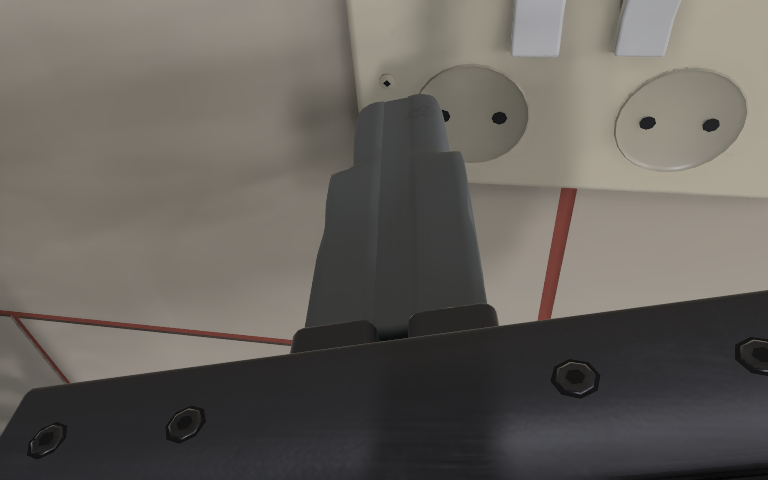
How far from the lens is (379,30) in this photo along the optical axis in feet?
0.61

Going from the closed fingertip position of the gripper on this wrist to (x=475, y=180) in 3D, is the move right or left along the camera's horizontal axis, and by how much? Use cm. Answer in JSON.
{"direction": "right", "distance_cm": 2.8}

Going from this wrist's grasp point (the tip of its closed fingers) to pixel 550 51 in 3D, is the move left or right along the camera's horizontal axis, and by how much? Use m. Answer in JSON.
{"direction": "right", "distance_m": 0.042}

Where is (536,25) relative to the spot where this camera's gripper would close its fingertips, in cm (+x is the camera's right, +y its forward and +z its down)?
(3.8, 1.7, -3.8)

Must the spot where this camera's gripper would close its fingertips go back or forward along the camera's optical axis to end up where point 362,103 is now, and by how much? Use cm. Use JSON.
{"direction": "forward", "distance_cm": 5.3}

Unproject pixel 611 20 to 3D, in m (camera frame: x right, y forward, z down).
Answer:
(0.066, 0.170, -0.064)

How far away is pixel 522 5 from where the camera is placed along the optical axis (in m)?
0.17

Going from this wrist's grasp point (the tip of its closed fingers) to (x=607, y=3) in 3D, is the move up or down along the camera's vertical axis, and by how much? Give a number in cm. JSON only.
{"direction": "up", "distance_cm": 4.3}

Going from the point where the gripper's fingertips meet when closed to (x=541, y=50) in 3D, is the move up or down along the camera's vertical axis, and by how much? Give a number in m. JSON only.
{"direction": "up", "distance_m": 0.031}

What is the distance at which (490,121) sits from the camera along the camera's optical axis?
0.657ft

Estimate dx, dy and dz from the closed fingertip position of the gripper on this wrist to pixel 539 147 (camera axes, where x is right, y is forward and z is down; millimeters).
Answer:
(48, 53, -8)

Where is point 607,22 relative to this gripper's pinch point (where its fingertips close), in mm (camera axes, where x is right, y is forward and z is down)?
(59, 20, -39)

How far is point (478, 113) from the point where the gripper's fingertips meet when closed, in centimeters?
5.7

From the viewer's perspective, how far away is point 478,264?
0.09m

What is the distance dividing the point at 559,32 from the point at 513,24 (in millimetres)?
13

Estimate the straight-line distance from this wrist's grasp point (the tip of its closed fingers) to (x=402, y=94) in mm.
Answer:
54

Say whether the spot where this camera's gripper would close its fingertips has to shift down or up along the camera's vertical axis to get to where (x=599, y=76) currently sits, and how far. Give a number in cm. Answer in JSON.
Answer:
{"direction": "up", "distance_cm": 2.7}

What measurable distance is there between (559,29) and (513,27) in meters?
0.01

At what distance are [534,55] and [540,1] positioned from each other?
0.59 inches

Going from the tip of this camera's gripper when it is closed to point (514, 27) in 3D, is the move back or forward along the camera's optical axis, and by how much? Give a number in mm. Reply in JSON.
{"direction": "forward", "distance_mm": 19}
